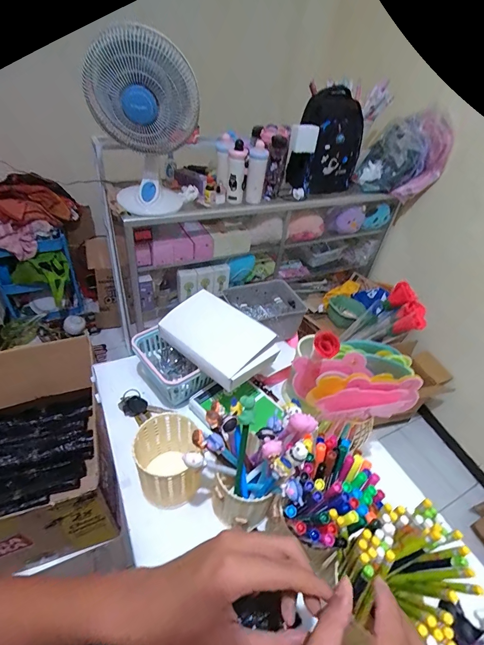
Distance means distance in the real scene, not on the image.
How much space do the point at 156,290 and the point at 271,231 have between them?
60.1 cm

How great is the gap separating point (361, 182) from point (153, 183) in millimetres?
1073

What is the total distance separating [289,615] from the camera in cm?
27.4

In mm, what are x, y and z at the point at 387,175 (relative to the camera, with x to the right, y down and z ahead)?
(734, -744, 1681)

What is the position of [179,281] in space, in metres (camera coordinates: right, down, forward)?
(-0.283, -0.185, 1.508)

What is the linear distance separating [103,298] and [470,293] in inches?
81.00

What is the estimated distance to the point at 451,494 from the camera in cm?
157.8

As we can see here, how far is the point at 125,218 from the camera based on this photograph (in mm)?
1222

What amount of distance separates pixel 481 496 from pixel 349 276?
1.282 meters

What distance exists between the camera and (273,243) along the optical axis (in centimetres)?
163.0

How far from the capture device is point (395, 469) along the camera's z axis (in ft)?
1.742

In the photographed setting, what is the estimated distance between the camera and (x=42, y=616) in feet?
0.937

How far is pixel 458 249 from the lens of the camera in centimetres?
178.7

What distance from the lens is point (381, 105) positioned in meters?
1.569

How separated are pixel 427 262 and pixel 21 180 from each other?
2108 mm

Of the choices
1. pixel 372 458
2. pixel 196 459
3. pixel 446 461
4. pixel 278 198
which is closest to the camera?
pixel 196 459

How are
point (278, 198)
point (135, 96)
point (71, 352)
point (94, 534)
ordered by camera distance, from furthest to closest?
point (278, 198) > point (135, 96) > point (71, 352) > point (94, 534)

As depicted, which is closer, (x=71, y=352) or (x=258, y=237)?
(x=71, y=352)

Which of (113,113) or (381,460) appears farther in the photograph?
(113,113)

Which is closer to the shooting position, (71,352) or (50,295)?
(71,352)

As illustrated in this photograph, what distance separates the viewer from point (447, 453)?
1775mm

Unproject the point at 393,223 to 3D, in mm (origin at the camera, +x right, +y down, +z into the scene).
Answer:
(851, -555, 1866)

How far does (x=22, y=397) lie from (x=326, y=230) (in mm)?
1576
